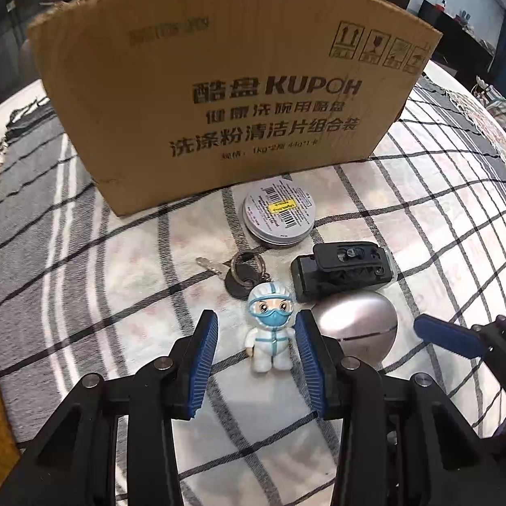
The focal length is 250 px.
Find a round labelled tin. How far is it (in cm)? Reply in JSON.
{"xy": [278, 211], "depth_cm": 16.2}
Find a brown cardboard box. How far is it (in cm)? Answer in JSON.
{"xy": [181, 86], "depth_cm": 9.1}
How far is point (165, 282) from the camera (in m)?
0.15
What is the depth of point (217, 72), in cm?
9.1
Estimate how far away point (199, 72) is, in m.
0.09
